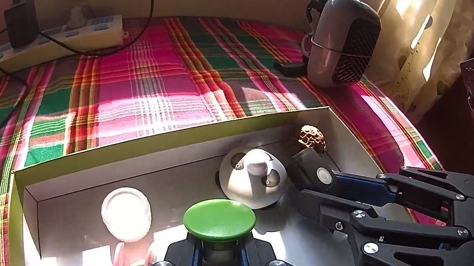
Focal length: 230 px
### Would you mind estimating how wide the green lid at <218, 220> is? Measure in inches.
1.3

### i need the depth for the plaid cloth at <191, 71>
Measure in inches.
9.6

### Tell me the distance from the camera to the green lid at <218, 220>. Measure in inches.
3.9

